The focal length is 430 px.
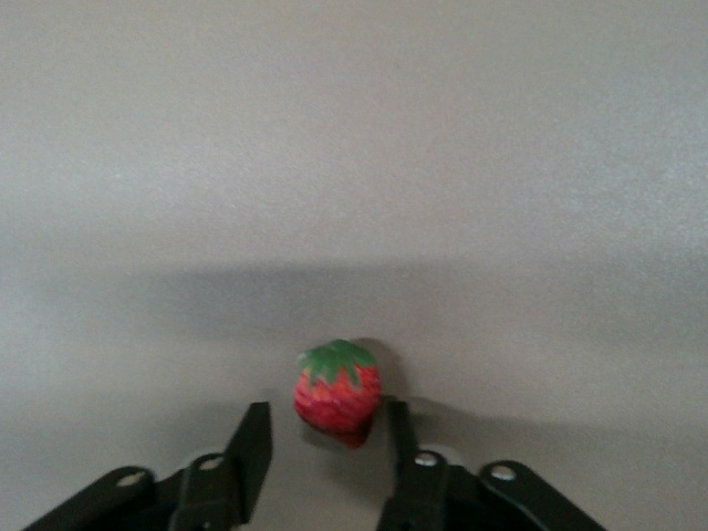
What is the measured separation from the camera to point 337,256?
0.165 m

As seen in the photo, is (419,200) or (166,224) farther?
(166,224)

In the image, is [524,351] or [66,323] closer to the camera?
[524,351]

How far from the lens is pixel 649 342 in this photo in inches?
5.38

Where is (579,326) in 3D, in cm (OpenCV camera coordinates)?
(7.4, 2.0, 14.2)

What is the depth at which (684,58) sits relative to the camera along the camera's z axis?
0.432ft

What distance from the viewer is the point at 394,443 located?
0.130 metres

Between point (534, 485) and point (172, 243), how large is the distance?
16.2 cm

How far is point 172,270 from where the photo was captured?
187 millimetres

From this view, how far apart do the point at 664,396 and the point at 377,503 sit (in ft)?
0.352

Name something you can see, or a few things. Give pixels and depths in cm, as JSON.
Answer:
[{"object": "strawberry", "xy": [337, 392], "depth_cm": 14.4}]

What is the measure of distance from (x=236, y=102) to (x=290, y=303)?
86 millimetres

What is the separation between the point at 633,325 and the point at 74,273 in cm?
23.4

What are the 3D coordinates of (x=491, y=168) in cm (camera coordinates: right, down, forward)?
(4.7, -3.4, 14.8)

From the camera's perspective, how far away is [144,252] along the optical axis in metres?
0.191

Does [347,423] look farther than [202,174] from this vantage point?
No

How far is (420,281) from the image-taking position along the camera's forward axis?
156 millimetres

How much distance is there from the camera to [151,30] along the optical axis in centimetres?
18.6
